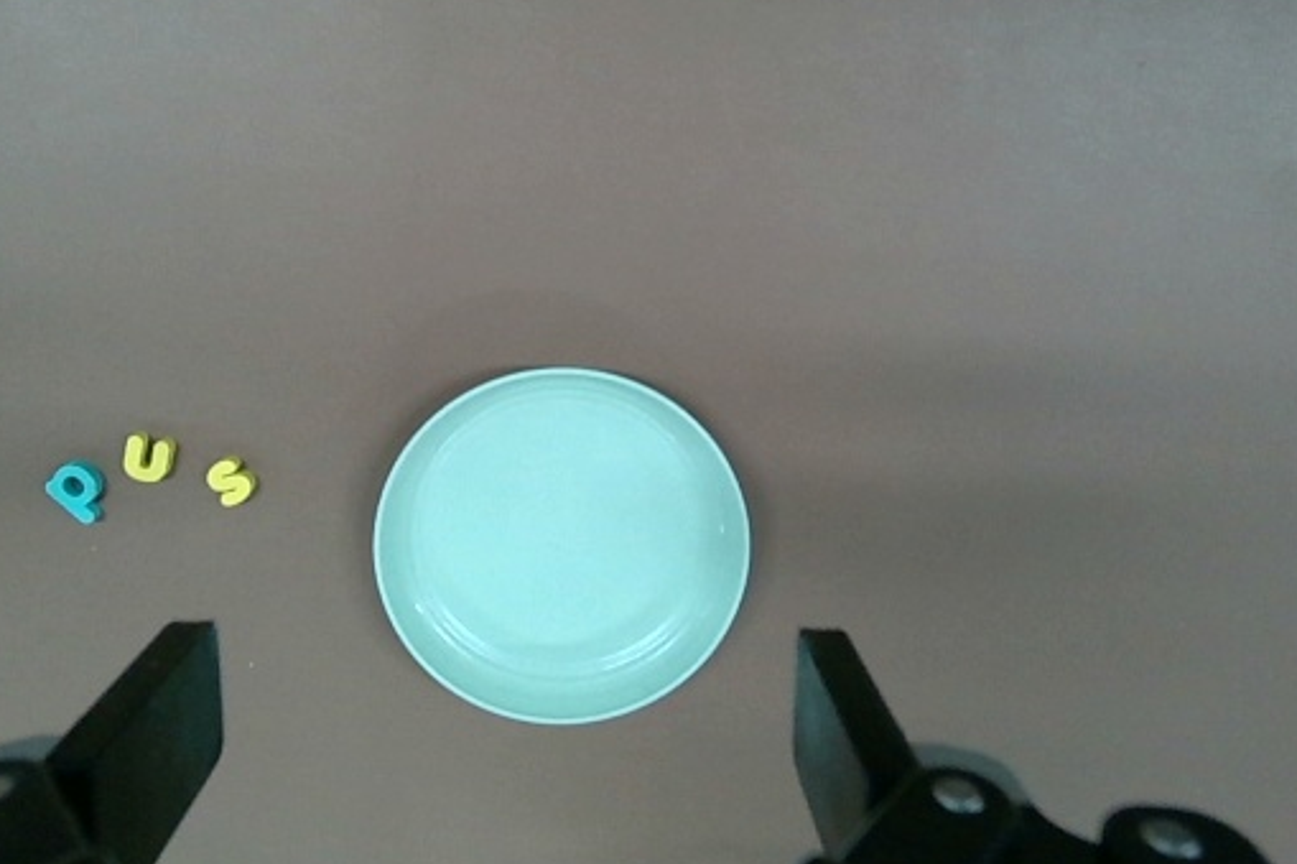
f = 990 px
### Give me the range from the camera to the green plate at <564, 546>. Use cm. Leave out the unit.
53.9

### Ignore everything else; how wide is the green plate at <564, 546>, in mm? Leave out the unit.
199

